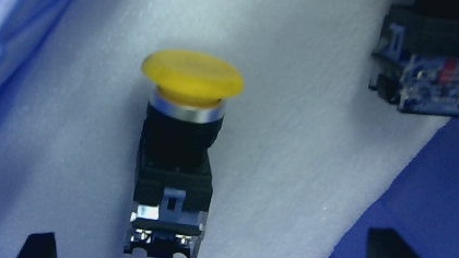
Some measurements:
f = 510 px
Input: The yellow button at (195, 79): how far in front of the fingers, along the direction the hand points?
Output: 19 mm
